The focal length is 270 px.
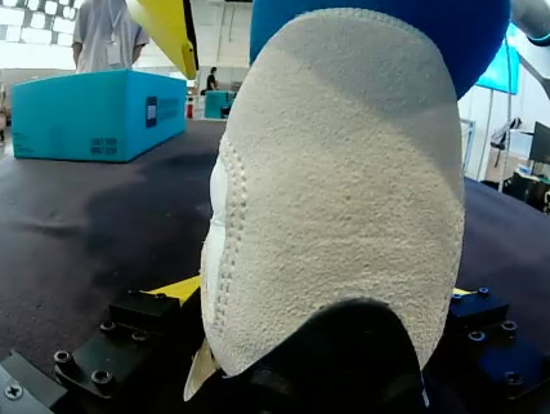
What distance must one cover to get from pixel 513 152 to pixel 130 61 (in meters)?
3.320

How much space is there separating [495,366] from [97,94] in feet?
1.552

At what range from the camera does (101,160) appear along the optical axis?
0.363 m

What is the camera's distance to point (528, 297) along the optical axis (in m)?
0.127

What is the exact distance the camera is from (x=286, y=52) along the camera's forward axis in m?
0.053

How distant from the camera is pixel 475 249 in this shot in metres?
0.199

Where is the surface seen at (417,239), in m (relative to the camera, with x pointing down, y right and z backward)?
(0.007, 0.029, -0.051)

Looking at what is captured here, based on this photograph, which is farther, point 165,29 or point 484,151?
point 484,151

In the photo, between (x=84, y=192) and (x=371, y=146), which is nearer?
(x=371, y=146)

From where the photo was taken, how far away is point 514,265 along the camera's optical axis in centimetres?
16.8

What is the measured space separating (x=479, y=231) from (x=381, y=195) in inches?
10.69

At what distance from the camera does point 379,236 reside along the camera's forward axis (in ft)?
0.168

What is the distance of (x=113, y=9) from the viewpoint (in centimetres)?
85.8

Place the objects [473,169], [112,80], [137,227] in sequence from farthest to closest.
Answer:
[473,169] > [112,80] > [137,227]

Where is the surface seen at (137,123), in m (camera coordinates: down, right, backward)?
(-0.126, -0.226, -0.385)

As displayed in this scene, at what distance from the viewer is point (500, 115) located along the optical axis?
2114mm

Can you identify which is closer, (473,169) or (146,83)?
(146,83)

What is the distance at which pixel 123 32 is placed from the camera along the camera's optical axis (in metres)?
0.931

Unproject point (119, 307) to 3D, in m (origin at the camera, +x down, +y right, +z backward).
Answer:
(0.030, -0.046, -0.067)

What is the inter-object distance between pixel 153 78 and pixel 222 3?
21.180 feet

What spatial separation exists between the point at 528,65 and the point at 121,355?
2.804 feet

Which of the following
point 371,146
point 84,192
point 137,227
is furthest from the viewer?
point 84,192

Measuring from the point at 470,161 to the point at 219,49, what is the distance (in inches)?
216.48
